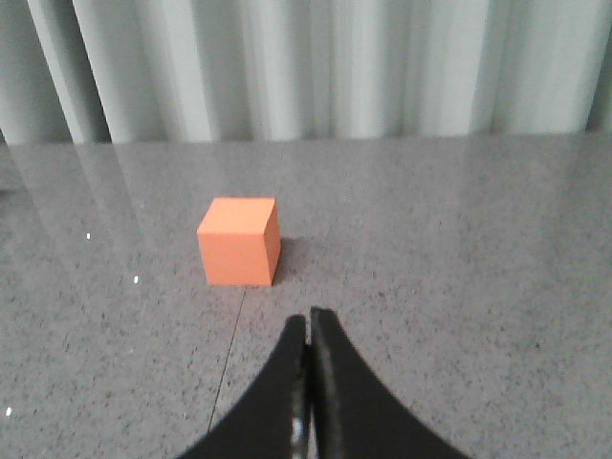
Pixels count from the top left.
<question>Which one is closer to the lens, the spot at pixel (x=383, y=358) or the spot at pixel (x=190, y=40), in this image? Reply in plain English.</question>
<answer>I'd say the spot at pixel (x=383, y=358).</answer>
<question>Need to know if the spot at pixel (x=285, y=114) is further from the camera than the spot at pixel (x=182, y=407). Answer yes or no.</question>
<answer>Yes</answer>
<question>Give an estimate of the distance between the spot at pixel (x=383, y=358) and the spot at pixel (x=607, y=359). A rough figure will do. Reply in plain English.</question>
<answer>I get 165 mm.</answer>
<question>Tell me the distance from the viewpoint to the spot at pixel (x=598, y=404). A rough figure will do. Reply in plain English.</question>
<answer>It's 322 mm away.</answer>
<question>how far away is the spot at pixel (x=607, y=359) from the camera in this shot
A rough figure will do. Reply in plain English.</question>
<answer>The depth is 353 mm.</answer>
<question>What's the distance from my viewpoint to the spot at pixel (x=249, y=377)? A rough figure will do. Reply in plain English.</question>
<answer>Maybe 355 mm.</answer>
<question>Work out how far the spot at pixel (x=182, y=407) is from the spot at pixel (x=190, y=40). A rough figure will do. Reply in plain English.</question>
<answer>499 mm</answer>
